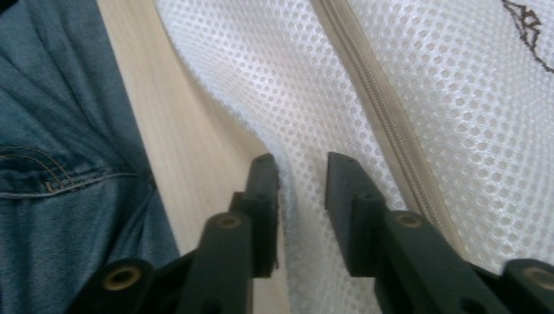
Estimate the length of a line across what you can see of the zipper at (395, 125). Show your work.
Actual span ≈ 1.2 cm
Edges: (375, 135), (408, 119)
Apparent span = √((408 − 375)² + (135 − 119)²) = 37 px
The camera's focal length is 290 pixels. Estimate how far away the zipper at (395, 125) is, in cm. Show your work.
Depth = focal length × actual span / apparent span = 290 × 1.2 / 37 = 9.4 cm
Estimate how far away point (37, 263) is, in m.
0.16
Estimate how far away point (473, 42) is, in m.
0.10
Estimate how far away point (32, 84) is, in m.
0.18
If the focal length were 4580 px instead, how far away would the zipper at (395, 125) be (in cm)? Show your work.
Depth = focal length × actual span / apparent span = 4580 × 1.2 / 37 = 148.5 cm
